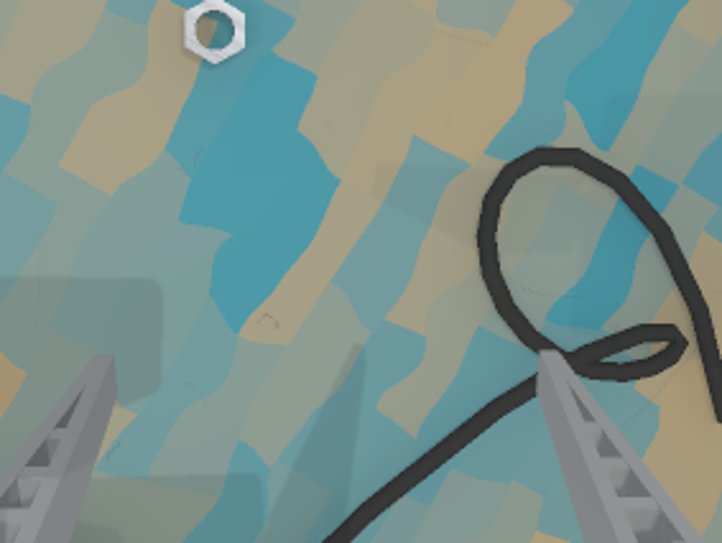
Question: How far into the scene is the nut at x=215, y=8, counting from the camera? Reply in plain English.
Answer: That's 26.6 cm.

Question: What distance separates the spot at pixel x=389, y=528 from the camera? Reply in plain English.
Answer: 31.3 cm from the camera.

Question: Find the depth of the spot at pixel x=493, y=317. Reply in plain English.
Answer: 30.5 cm, roughly.

